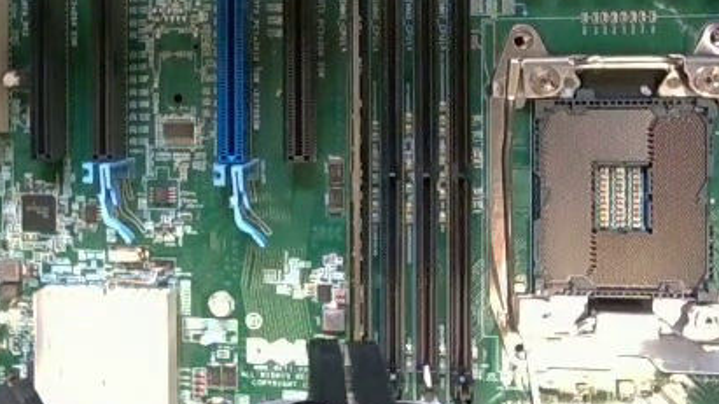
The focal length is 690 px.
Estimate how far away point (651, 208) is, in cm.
20.3
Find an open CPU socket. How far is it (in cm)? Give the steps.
Position in the image: (625, 188)
Opposite edges: (622, 56), (627, 394)
Size in pixels = √((627 − 622)² + (394 − 56)²) = 338 px
True size ≈ 10.1 cm
Depth = focal length × true size ÷ size in pixels = 690 × 10.1 ÷ 338 = 20.6 cm
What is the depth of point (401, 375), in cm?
20.9
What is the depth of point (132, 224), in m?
0.22
